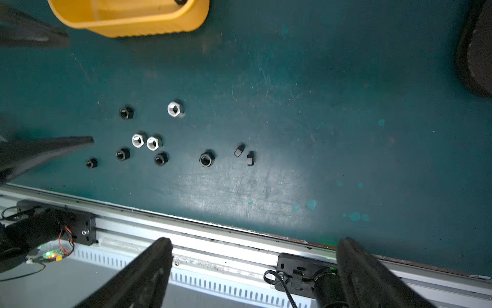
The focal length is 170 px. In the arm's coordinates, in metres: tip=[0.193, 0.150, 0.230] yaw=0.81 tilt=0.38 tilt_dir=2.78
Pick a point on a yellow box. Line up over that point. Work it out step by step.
Yellow box: pixel (176, 18)
Where the gripper would land: (270, 167)
Offset right in the image ≈ -0.136 m
Offset up in the image ≈ 0.208 m
Image right, in the arm's axes = (cos(yaw), sin(yaw)) = (cos(0.81), sin(0.81)) = (0.689, 0.724)
Image up, in the arm's axes = (-sin(yaw), cos(yaw)) = (-0.724, 0.689)
Move = offset right × image right + offset up × image up = -0.136 × (0.689, 0.724) + 0.208 × (-0.724, 0.689) = (-0.244, 0.045) m
New position = tip + move = (0.193, 0.150) + (-0.244, 0.045) = (-0.051, 0.195) m
Length of the move = √((-0.244)² + 0.045²) = 0.248 m
Already lined up (within 0.02 m)? 0.248 ≥ 0.02, so no
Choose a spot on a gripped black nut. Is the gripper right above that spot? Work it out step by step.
Gripped black nut: pixel (91, 163)
Where the gripper would land: (270, 167)
Offset right in the image ≈ -0.367 m
Offset up in the image ≈ -0.006 m (measured parallel to the ground, though from here the point appears above the landing spot)
Image right, in the arm's axes = (cos(yaw), sin(yaw)) = (cos(0.81), sin(0.81)) = (0.689, 0.724)
Image up, in the arm's axes = (-sin(yaw), cos(yaw)) = (-0.724, 0.689)
Move = offset right × image right + offset up × image up = -0.367 × (0.689, 0.724) + (-0.006) × (-0.724, 0.689) = (-0.249, -0.270) m
New position = tip + move = (0.193, 0.150) + (-0.249, -0.270) = (-0.056, -0.120) m
Length of the move = √((-0.249)² + (-0.270)²) = 0.367 m
Lined up (within 0.02 m)? 0.367 ≥ 0.02, so no
